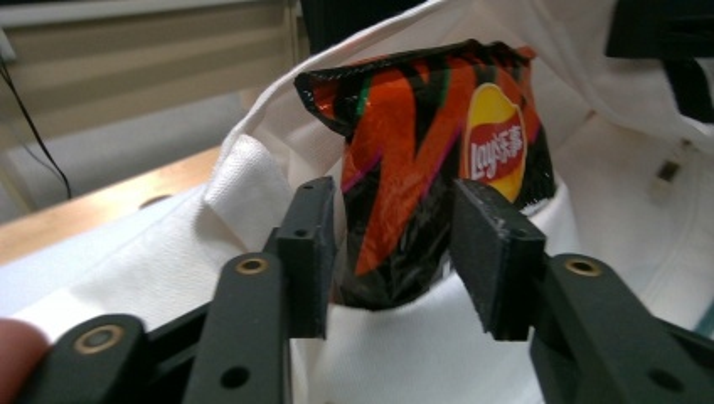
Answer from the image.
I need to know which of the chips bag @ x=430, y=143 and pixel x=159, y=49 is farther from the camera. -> Pixel x=159, y=49.
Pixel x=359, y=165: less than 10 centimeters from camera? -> No.
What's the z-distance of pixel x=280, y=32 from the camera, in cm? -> 170.1 centimeters.
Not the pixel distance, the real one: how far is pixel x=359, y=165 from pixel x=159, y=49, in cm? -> 153.5 centimeters.
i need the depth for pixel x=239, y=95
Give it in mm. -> 2295 millimeters.
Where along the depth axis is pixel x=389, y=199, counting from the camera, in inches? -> 5.4 inches.
